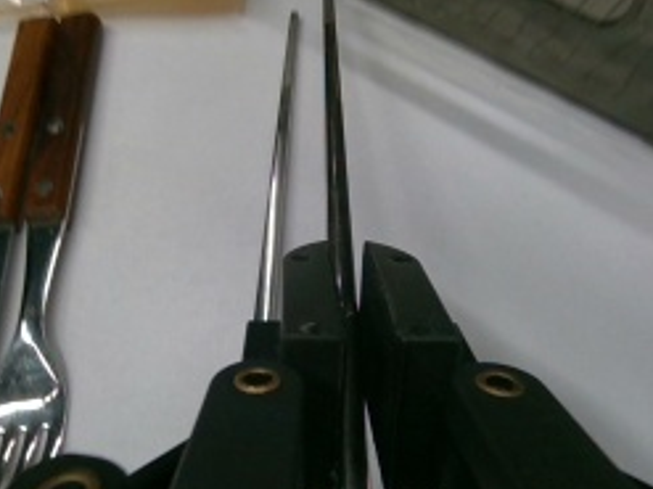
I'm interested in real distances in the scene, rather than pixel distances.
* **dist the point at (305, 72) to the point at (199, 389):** 12 cm
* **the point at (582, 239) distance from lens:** 17 cm
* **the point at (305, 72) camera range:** 21 cm
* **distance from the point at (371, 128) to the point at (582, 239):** 7 cm
